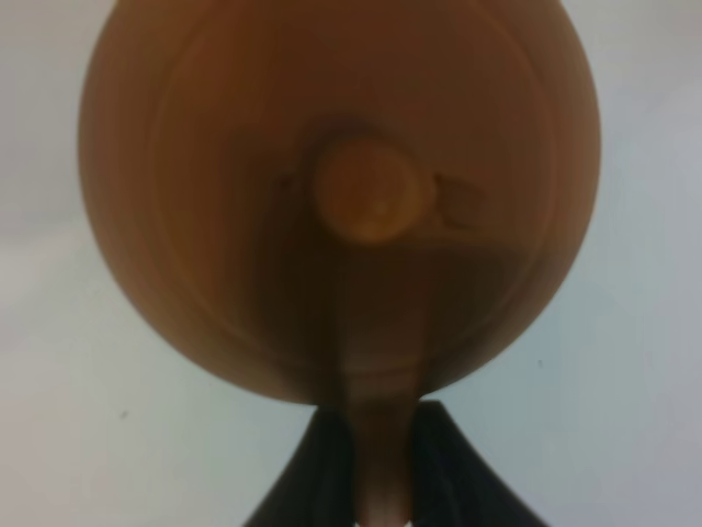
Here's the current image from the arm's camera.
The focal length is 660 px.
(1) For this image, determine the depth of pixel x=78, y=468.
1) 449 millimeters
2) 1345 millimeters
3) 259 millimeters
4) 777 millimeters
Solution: 3)
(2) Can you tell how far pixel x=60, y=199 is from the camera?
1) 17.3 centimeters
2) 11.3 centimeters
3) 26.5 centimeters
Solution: 1)
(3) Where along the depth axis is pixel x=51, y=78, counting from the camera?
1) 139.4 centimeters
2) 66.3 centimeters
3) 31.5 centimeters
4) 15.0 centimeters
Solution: 4)
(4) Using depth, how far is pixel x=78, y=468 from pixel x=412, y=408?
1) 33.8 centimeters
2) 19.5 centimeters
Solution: 2)
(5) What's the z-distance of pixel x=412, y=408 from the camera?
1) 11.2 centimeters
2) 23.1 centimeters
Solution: 1)
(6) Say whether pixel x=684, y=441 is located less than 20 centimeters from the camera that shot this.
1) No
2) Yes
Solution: 1)
